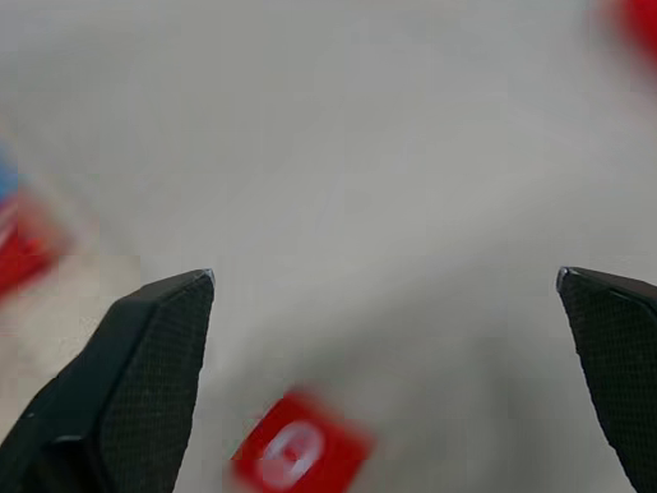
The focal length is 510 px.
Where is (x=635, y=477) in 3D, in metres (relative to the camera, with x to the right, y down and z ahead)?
(0.047, 0.035, 0.076)

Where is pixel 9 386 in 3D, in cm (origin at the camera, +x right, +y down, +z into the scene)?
(-9.5, 4.2, 15.1)

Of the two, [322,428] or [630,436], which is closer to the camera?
[630,436]

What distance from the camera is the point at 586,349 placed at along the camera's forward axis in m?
0.092

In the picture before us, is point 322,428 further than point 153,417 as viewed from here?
Yes

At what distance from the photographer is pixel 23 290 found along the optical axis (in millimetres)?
166

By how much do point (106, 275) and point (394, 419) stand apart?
0.104m

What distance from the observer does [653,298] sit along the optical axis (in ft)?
0.246

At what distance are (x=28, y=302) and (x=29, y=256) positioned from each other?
18 mm

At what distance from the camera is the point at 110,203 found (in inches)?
7.35

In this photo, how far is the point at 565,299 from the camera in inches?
3.97

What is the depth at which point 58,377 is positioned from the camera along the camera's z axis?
64 mm

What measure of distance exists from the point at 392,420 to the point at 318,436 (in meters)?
0.021

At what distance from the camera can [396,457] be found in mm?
133

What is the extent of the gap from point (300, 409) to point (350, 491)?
0.025 metres

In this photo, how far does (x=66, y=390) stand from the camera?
62 mm

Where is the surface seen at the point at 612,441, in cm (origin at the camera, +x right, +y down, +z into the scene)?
(4.7, 3.2, 8.3)

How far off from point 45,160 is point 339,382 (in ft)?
0.477

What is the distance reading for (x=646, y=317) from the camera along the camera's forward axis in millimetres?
73

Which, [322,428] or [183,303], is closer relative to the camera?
[183,303]
